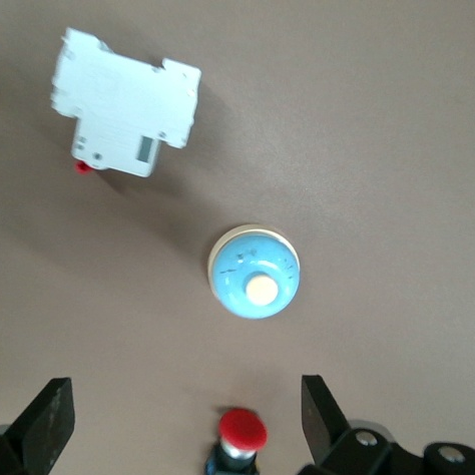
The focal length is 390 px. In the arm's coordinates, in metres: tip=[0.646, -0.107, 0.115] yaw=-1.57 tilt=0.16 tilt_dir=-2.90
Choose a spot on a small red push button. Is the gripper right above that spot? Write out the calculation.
Small red push button: at (241, 436)
Spot straight below the gripper: (188, 278)
Gap right in the image ≈ 0.036 m
Gap up in the image ≈ -0.119 m
Image right, in the arm's axes = (cos(yaw), sin(yaw)) = (cos(-1.57), sin(-1.57)) = (0.001, -1.000)
Image up, in the arm's axes = (-sin(yaw), cos(yaw)) = (1.000, 0.001)
Move = gap right × image right + gap up × image up = 0.036 × (0.001, -1.000) + (-0.119) × (1.000, 0.001) = (-0.119, -0.036) m
Target = tip + move = (0.646, -0.107) + (-0.119, -0.036) = (0.527, -0.143) m
Distance to move = √((-0.119)² + (-0.036)²) = 0.124 m
Lined up (within 0.02 m)? 0.124 ≥ 0.02, so no
